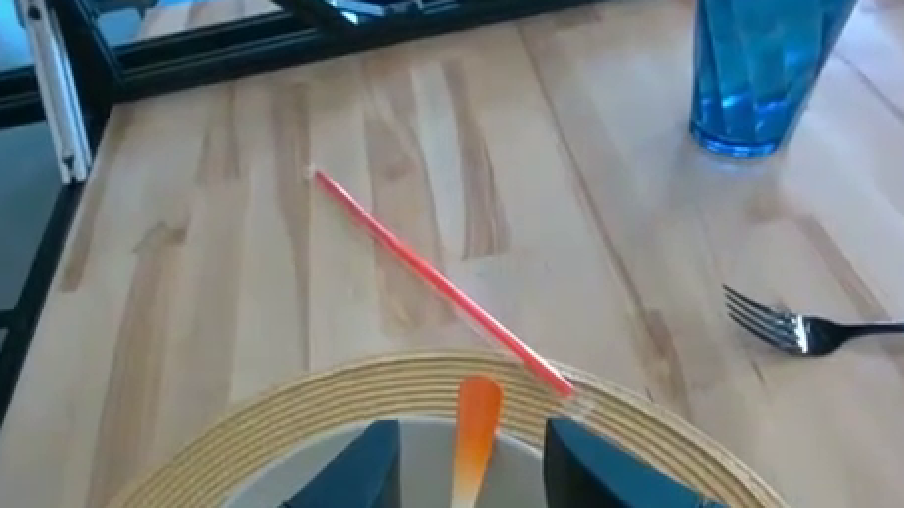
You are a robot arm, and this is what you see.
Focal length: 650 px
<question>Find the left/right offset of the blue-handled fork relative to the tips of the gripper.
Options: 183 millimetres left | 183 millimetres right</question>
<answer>183 millimetres right</answer>
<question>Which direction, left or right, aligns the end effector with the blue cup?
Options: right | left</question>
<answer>right</answer>
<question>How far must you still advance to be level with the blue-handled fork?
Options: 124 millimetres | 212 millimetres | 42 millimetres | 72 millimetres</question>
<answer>212 millimetres</answer>
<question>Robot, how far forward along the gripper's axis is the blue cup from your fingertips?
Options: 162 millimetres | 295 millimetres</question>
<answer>295 millimetres</answer>
